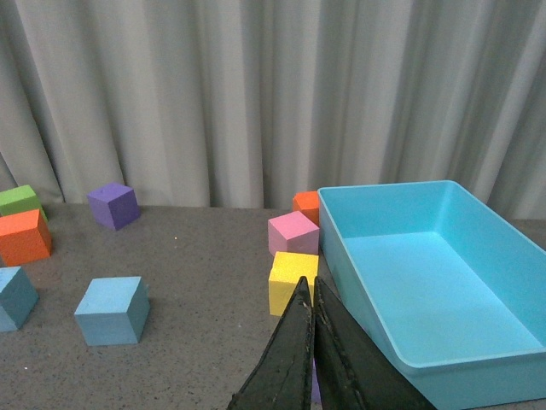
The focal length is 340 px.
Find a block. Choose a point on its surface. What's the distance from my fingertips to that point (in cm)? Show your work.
Where the fingertips would meet: pixel (300, 285), depth ≈ 10.0 cm
Block: pixel (111, 315), depth ≈ 38.3 cm
Ahead = object depth − fingertip depth = 38.3 − 10.0 = 28.3 cm
Right of the fingertips ≈ -19.2 cm
Down from the fingertips ≈ 9.8 cm
Distance = √(ahead² + right² + down²) = √(28.3² + (-19.2)² + 9.8²) = 35.6 cm
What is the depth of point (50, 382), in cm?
37.4
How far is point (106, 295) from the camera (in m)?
0.40
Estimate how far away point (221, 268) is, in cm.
53.7
